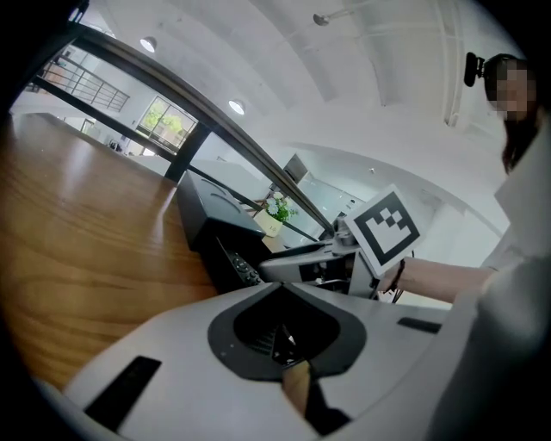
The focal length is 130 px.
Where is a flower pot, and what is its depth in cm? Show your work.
Pixel: (269, 224)
Edge pixels: (256, 215), (278, 231)
Span in the image = √((278 − 256)² + (231 − 215)²) = 27 px
Physical span ≈ 11.7 cm
Depth = focal length × physical span / span in the image = 130 × 11.7 / 27 = 56.3 cm
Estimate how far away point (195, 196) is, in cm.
21.4
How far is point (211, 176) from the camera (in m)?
0.488
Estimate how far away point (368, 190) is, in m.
2.899
